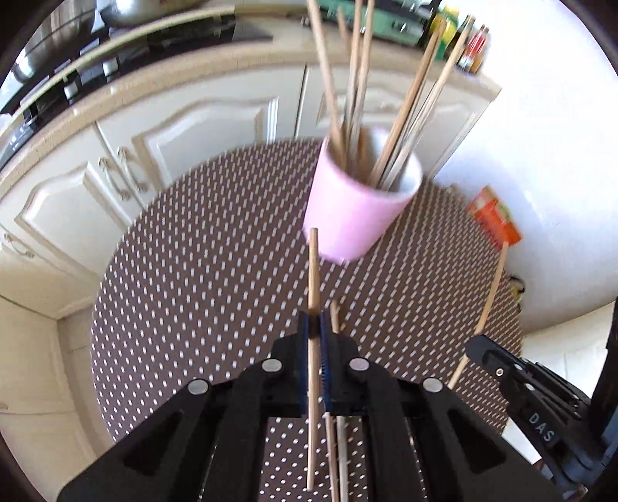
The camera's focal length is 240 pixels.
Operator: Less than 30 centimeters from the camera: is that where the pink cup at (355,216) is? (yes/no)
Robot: Yes.
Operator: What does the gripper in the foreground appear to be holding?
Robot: A thin wooden stick
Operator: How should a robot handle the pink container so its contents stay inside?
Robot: Keep it upright and move it slowly
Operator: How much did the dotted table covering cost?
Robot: Can't tell from the photo
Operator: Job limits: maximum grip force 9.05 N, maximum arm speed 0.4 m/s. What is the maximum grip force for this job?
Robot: The maximum grip force is 9.05 N.
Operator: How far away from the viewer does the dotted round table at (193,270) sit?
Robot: 21.2 centimeters.
